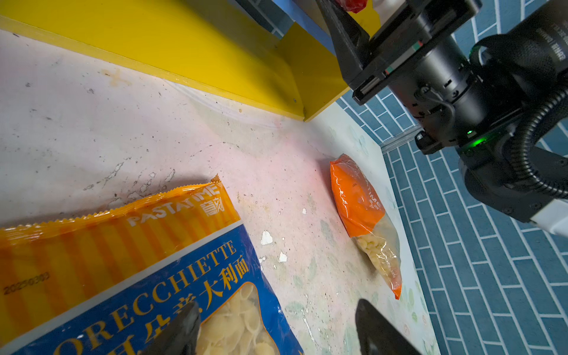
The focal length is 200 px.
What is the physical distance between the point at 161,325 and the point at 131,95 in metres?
0.206

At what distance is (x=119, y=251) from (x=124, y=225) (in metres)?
0.019

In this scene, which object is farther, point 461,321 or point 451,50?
point 461,321

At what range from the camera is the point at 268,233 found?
270 millimetres

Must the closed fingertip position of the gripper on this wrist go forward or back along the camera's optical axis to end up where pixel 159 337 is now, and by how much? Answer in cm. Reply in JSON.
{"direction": "back", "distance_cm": 2.6}

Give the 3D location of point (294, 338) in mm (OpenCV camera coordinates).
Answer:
(19, 145, 214)

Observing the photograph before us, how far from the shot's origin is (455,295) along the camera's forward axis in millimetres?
607

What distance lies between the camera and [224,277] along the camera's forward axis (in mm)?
161

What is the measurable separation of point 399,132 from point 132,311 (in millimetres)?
964

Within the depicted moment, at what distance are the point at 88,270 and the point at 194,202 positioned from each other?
7.9 cm

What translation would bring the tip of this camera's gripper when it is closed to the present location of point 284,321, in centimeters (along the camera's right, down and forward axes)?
(0.9, 7.4, 11.6)

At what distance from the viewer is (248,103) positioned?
1.070ft

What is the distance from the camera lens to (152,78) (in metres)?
0.227

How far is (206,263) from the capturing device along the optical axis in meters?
0.156

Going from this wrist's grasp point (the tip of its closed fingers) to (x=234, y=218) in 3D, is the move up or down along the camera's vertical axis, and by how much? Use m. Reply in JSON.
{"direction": "up", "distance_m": 0.027}

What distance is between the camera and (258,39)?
1.306 ft

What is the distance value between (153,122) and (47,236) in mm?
132

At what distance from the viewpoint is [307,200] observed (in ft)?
1.167

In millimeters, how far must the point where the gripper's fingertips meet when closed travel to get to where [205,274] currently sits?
79

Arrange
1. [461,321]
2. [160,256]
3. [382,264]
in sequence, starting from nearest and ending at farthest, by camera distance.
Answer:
[160,256], [382,264], [461,321]

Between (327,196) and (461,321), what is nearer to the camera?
(327,196)

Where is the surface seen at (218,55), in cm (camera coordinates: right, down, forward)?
(-8.8, -19.5, 30.0)

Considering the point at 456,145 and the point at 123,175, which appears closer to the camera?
the point at 123,175

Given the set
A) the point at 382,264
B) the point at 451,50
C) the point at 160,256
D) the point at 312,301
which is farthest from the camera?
the point at 382,264

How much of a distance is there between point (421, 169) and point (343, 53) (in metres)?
0.759

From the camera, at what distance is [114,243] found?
132mm

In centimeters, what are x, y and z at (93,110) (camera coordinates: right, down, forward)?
(-16.4, -7.0, 17.9)
